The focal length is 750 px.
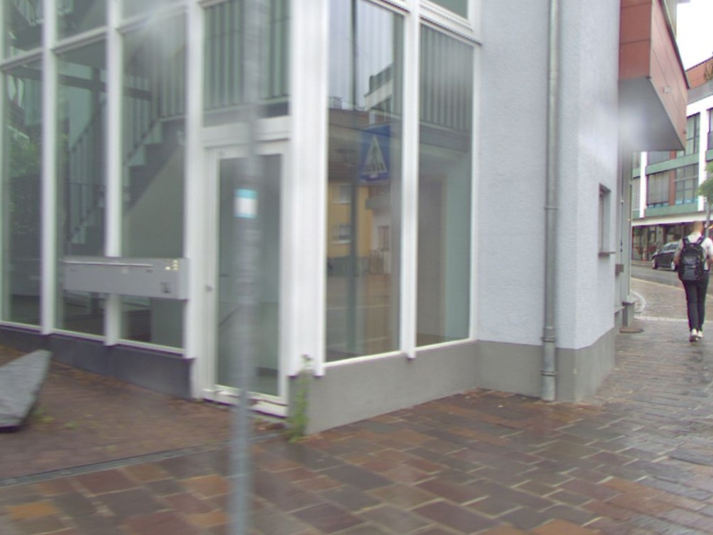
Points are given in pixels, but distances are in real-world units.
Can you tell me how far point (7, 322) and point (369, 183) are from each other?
177 inches

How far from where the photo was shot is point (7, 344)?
8.46 m

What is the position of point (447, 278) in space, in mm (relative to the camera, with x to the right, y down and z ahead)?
(960, 109, 7957)

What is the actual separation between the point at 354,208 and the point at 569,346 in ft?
9.70

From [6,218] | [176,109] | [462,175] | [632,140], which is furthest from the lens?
[632,140]

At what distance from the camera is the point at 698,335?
11.7m

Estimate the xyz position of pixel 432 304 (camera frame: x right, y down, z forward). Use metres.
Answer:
(0.82, 0.38, 8.14)

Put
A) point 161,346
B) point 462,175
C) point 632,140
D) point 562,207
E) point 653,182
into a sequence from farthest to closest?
point 653,182 > point 632,140 > point 462,175 > point 562,207 > point 161,346

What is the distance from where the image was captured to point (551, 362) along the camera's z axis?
23.2ft

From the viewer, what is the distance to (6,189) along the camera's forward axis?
8676 millimetres

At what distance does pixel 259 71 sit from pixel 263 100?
0.09 m

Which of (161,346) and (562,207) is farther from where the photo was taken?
(562,207)

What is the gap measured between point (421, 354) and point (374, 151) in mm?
1958

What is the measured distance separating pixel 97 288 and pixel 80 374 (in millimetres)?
831

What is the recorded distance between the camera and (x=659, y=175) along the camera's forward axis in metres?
50.8

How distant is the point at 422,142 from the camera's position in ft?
26.4

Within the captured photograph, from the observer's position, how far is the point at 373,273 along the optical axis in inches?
338

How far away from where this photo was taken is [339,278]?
894 centimetres

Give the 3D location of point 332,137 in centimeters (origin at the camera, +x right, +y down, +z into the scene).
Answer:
(-21, -107, 634)

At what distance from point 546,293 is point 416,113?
7.73ft

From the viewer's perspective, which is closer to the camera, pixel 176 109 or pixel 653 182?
pixel 176 109

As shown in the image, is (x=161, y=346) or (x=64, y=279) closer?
(x=161, y=346)

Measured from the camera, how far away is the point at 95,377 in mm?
7043
